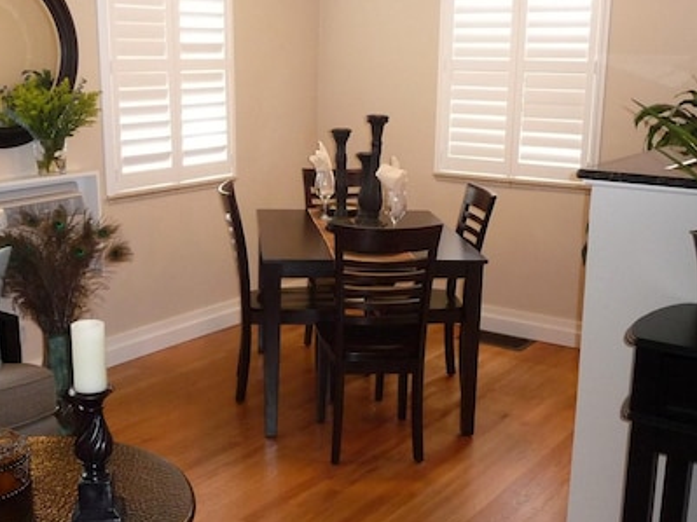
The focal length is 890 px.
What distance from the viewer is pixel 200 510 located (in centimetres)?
315

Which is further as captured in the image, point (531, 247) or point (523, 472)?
point (531, 247)

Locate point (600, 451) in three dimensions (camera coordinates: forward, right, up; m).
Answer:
(2.70, 0.75, -0.57)

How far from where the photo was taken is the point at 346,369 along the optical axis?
3.50m

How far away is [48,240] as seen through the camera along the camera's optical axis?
3.45 m

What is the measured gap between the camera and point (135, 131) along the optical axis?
4619 millimetres

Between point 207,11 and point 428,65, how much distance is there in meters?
1.34

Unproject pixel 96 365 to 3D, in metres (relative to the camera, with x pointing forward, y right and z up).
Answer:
(1.87, -0.53, -0.22)

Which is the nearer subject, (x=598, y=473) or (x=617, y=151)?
(x=598, y=473)

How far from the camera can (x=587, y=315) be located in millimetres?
2677

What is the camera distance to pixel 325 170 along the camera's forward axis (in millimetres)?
4283

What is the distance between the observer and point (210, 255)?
5.23 meters

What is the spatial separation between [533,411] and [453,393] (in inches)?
15.5

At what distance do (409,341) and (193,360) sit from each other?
1.64m

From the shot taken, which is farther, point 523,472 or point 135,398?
point 135,398

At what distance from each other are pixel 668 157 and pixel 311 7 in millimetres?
3330

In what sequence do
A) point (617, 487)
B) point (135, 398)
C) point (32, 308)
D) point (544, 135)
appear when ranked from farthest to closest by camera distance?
point (544, 135) → point (135, 398) → point (32, 308) → point (617, 487)

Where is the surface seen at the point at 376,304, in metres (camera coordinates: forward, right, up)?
(3.48, 0.11, -0.17)

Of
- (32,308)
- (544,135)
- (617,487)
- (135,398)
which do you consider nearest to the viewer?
(617,487)

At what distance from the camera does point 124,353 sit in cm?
469

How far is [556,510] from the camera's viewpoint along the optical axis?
3.23 metres

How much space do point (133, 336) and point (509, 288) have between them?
7.18 ft

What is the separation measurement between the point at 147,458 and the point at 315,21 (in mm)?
3907
